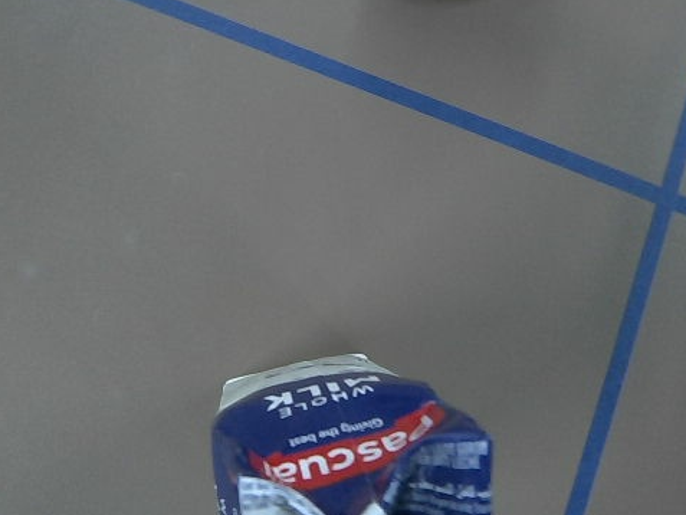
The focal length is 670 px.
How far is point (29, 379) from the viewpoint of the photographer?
325 mm

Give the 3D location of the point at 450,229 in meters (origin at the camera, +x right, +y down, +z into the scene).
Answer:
(0.057, -0.015, 0.361)

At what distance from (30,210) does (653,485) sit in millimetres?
353

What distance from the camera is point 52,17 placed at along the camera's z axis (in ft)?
1.128

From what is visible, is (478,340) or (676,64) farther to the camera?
(676,64)

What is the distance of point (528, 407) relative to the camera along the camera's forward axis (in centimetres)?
35.6

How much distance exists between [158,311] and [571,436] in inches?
8.82

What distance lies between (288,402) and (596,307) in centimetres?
22.0

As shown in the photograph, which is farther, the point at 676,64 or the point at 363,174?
the point at 676,64

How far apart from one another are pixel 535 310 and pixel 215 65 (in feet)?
0.704

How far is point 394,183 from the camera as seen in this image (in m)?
0.359

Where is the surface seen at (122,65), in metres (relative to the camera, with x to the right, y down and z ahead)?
(-0.116, -0.101, 0.346)

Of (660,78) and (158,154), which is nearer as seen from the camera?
(158,154)

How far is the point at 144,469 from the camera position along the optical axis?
1.077 feet

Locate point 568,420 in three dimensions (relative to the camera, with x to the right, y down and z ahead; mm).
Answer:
(118, 86, 358)

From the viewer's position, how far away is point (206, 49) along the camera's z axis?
35.3 centimetres

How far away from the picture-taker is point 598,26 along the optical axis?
383 mm

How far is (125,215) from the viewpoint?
0.339 metres

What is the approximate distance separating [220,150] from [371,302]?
0.113 m

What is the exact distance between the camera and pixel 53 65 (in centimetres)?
34.1

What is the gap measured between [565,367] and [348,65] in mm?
199
